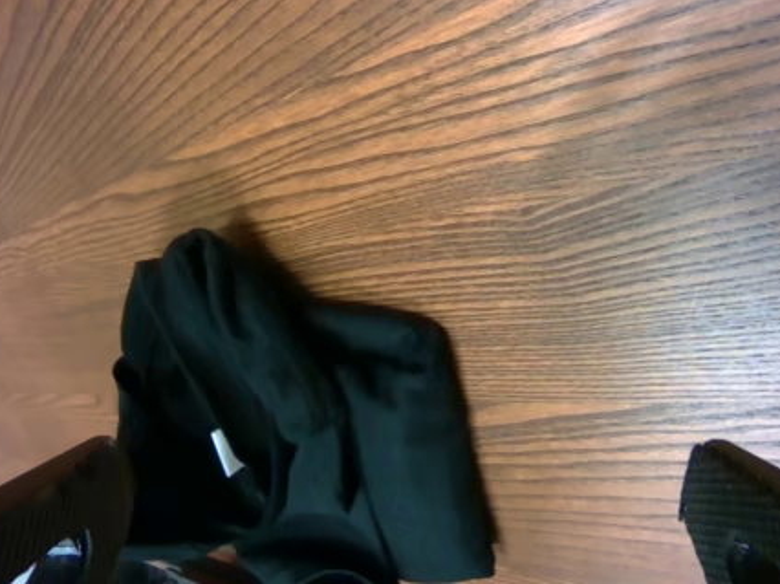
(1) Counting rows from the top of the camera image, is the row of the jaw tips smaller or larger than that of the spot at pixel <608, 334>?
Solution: The row number is larger for the jaw tips.
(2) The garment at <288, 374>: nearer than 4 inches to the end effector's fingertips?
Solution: No.
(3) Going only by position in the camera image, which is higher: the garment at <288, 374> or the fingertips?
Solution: The garment at <288, 374> is higher in the camera image.
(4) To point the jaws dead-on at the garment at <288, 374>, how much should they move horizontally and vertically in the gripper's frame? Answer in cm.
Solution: In the gripper frame, pointing the fingers straight at the garment at <288, 374> calls for a shift of 5.7 centimetres to the left and 9.9 centimetres down.
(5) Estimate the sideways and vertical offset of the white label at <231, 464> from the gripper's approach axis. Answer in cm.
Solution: You'd move 9.8 centimetres to the left and 17.2 centimetres down.
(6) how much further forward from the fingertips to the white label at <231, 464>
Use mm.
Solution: 177 millimetres forward.
